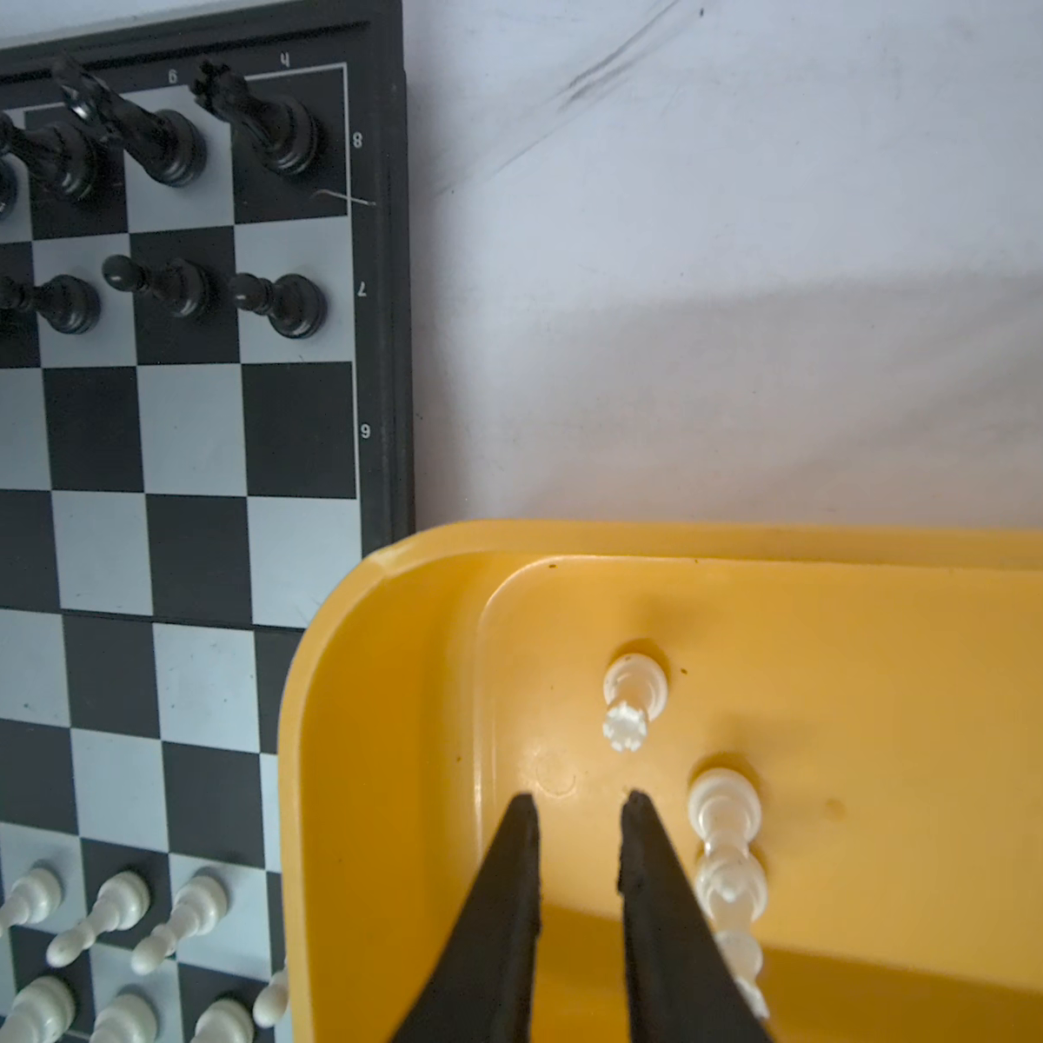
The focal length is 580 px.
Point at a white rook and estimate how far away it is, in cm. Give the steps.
Location: (634, 696)
Edge pixels: (634, 750), (636, 654)
Size in pixels = √((636 - 634)² + (750 - 654)²) = 96 px
True size ≈ 2.6 cm
Distance from the camera = focal length × true size / size in pixels = 580 × 2.6 / 96 = 15.7 cm
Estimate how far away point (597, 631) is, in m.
0.169
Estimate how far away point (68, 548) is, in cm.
18.4
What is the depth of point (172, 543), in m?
0.176
